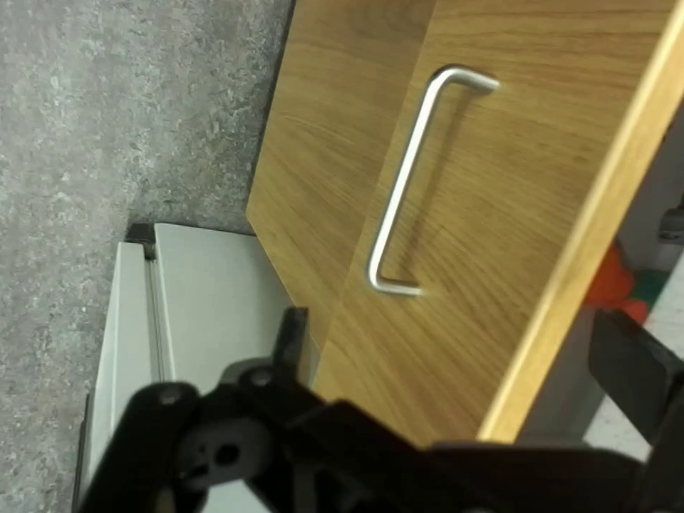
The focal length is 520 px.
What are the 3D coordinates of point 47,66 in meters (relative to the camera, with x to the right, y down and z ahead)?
(-0.465, -0.300, 0.830)

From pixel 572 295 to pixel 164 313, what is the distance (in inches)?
22.71

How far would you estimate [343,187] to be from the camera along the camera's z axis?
0.537 meters

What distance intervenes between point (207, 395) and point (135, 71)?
884 mm

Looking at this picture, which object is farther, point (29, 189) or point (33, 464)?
point (33, 464)

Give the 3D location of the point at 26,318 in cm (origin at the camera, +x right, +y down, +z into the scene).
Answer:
(-57.6, 11.3, 95.9)

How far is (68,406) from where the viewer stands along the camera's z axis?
1.051m

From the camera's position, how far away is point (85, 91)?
2.822 ft

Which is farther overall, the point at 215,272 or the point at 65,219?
the point at 65,219

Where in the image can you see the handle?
[402, 179]

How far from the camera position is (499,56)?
271mm

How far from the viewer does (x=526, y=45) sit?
0.831ft

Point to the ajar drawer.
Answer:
[514, 214]

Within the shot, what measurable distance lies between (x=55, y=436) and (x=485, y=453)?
1191 millimetres

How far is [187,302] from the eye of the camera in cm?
73.0

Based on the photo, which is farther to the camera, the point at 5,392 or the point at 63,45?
the point at 5,392

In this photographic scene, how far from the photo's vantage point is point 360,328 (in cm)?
34.6

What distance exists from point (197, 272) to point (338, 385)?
52.0cm

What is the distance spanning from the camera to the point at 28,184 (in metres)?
0.884
